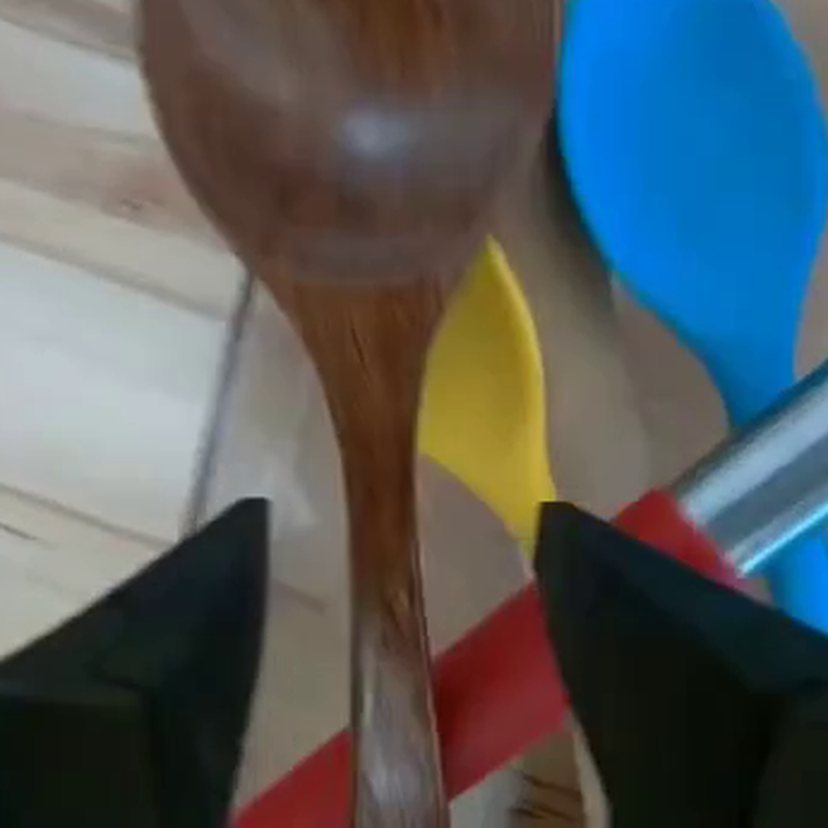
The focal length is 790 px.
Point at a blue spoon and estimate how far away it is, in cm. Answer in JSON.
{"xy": [692, 159], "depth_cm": 12.2}
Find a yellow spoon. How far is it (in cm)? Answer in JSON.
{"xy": [488, 409], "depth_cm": 12.8}
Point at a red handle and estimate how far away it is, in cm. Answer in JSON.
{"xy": [488, 661], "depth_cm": 12.7}
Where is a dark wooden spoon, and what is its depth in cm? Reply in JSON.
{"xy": [368, 229], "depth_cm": 11.2}
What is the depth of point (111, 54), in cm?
22.7
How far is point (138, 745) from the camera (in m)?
0.055
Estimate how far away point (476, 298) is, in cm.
12.5
